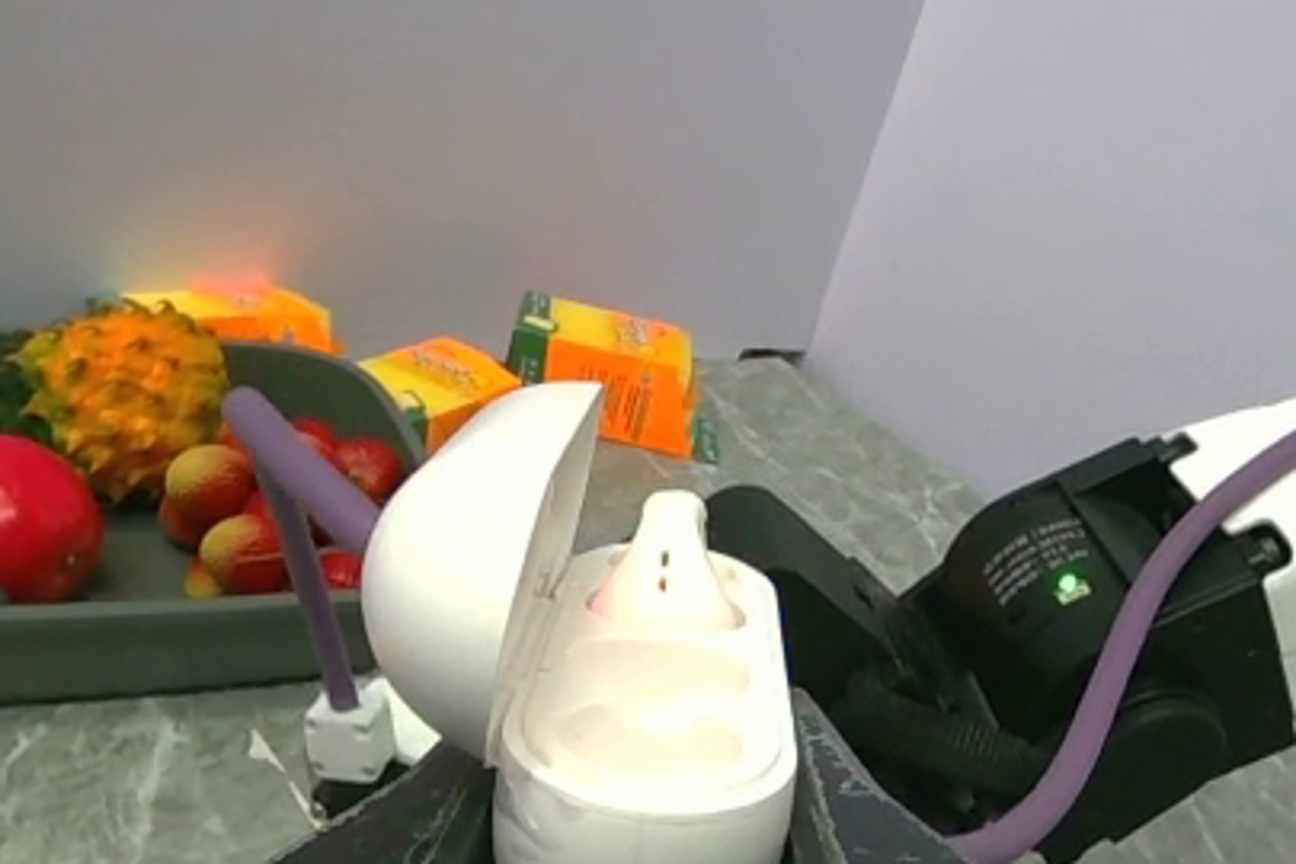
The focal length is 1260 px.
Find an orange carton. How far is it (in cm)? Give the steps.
Position in the image: (564, 340)
Edges: (511, 352), (695, 395)
Size in the image = √((695 − 511)² + (395 − 352)²) = 189 px
True size ≈ 12.9 cm
Depth = focal length × true size ÷ size in the image = 1260 × 12.9 ÷ 189 = 86.0 cm
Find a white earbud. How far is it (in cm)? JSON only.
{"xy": [664, 584], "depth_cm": 12.4}
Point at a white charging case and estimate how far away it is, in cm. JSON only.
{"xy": [635, 724], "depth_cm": 10.9}
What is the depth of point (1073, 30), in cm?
90.0
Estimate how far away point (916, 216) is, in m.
1.031
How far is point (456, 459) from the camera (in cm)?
10.2
